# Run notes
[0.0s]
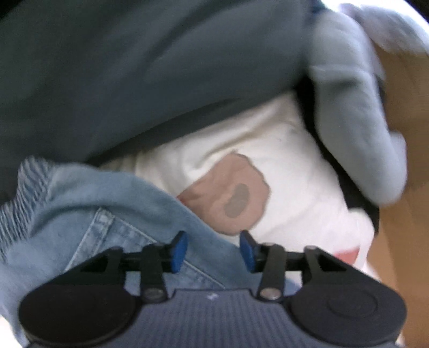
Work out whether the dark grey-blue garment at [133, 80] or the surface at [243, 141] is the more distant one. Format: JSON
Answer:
{"value": "surface at [243, 141]"}
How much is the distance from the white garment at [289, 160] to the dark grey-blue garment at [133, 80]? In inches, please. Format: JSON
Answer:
{"value_in": 6.2}
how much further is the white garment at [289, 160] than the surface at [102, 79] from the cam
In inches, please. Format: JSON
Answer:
{"value_in": 3.6}
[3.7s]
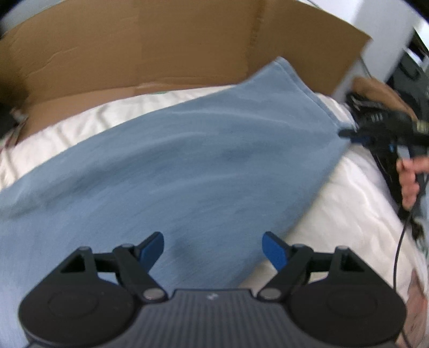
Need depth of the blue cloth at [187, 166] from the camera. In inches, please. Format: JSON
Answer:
{"value_in": 8.0}
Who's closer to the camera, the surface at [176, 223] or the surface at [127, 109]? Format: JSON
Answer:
{"value": "surface at [176, 223]"}
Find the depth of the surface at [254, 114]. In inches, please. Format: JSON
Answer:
{"value_in": 10.2}
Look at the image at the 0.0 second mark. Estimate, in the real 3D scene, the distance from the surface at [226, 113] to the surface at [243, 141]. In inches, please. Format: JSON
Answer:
{"value_in": 1.3}
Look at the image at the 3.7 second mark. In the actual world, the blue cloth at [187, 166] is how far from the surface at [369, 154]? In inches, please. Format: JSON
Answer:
{"value_in": 12.7}
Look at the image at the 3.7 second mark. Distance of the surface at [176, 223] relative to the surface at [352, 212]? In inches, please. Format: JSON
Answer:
{"value_in": 8.7}
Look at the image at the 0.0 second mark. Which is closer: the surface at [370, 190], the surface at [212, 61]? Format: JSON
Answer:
{"value": "surface at [212, 61]"}
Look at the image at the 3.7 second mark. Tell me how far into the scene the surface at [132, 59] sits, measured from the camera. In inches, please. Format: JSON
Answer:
{"value_in": 10.2}
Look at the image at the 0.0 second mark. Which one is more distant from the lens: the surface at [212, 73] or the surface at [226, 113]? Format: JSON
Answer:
{"value": "surface at [226, 113]"}
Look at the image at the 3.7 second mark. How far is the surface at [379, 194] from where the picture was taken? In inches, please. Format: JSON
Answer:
{"value_in": 9.0}
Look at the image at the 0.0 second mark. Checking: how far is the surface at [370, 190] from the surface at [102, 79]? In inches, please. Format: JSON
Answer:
{"value_in": 9.8}
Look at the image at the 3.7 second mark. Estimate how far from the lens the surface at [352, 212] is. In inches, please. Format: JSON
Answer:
{"value_in": 8.5}
